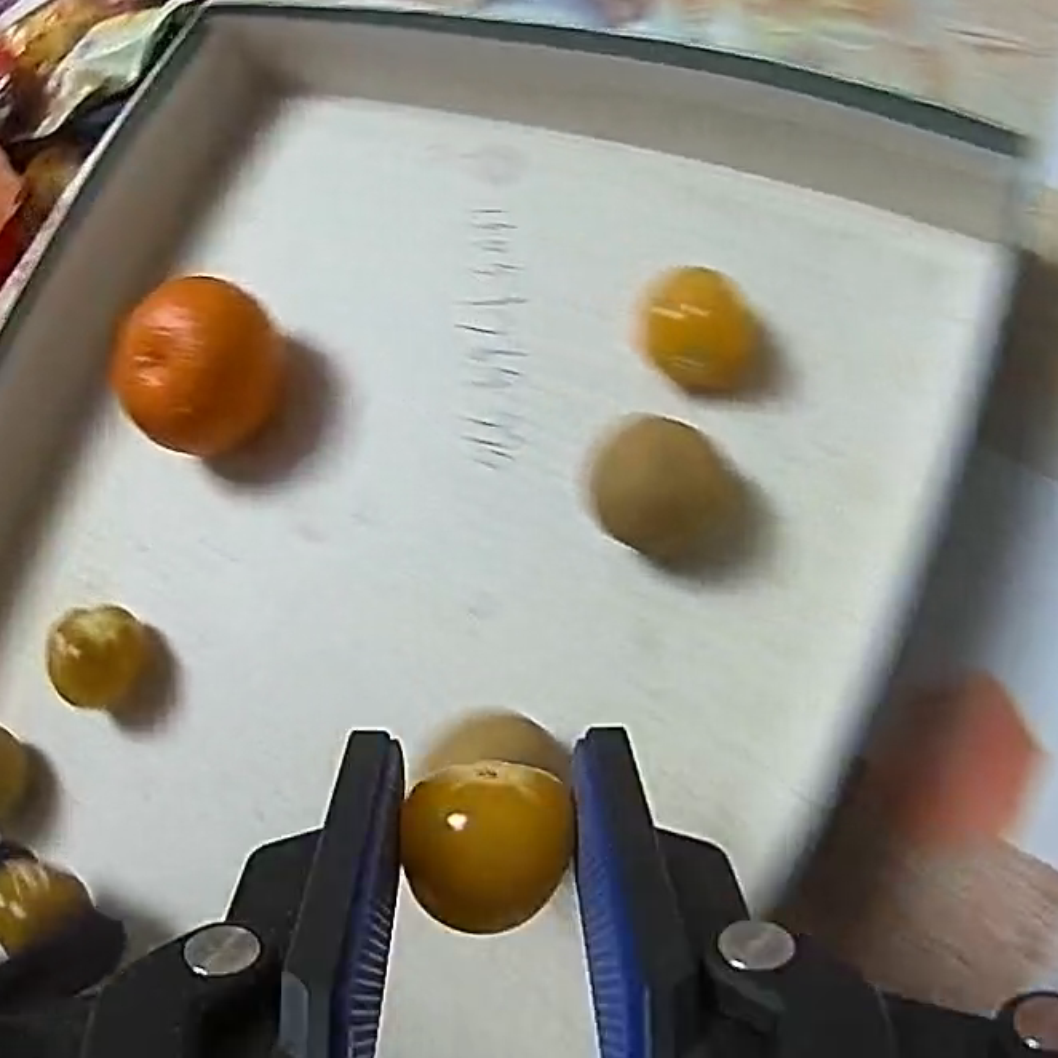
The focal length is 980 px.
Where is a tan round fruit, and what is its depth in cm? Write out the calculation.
Pixel: (660, 488)
Opposite edges: (616, 539), (711, 444)
Size in the image = sqrt((711 - 616)^2 + (539 - 444)^2) = 134 px
Physical size: about 2.3 cm
Distance from the camera = focal length * physical size / size in the image = 980 * 2.3 / 134 = 16.8 cm
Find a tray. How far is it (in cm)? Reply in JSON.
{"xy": [438, 200], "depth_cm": 22.4}
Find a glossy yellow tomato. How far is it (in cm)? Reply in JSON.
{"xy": [491, 827], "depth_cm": 11.2}
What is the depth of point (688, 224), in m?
0.200
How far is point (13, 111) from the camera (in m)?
0.481
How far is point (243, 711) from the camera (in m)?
0.202
